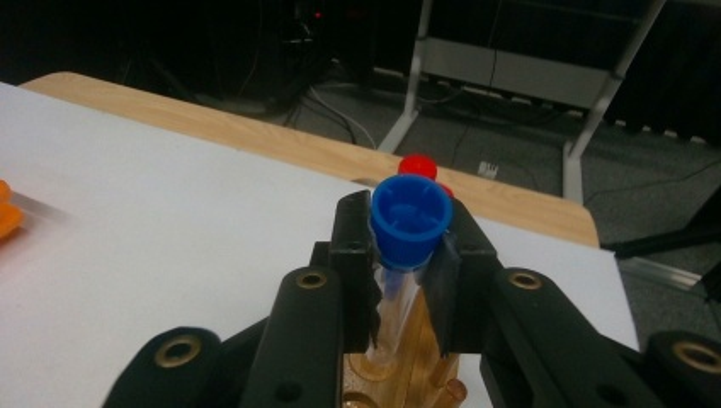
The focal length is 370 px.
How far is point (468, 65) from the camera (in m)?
1.551
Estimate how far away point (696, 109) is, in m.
1.695
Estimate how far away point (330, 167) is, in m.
0.445
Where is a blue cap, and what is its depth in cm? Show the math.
Pixel: (412, 208)
Endpoints: (411, 175), (411, 267)
Size in pixels = 267 - 175 = 92 px
Real size ~ 2.2 cm
Depth = focal length * real size / size in pixels = 370 * 2.2 / 92 = 8.8 cm
